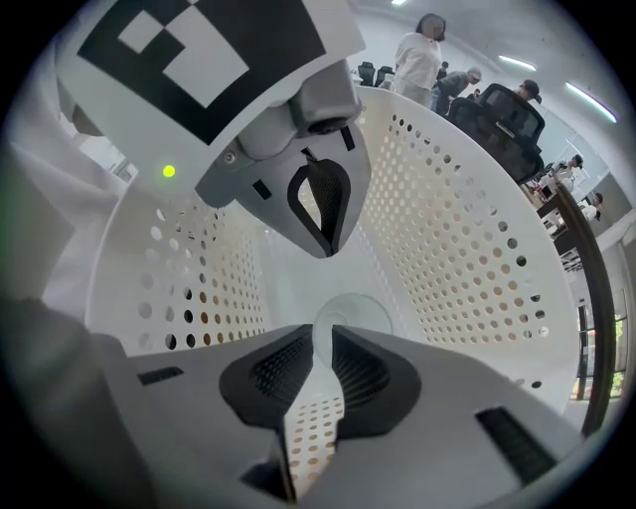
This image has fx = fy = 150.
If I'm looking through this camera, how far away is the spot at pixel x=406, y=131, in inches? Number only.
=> 5.3
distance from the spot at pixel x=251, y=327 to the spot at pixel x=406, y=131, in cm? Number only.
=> 29.5
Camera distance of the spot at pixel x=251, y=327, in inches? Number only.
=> 6.2
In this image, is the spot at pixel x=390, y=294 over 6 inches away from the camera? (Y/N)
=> Y
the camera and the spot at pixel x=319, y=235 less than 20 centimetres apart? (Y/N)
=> Y
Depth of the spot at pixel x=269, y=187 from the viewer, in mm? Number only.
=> 101
